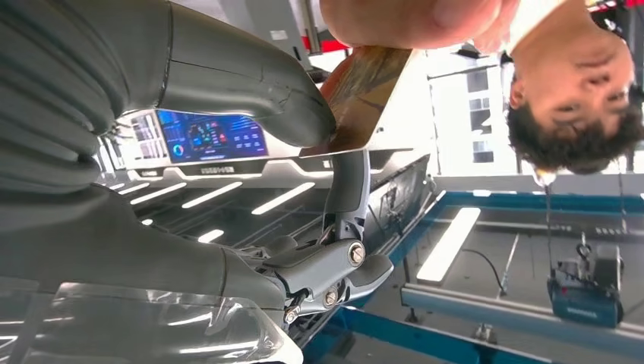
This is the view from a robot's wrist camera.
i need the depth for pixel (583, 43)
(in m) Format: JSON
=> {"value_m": 0.576}
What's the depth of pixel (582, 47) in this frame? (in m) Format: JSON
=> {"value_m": 0.577}
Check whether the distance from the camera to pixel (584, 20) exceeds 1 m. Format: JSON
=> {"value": false}
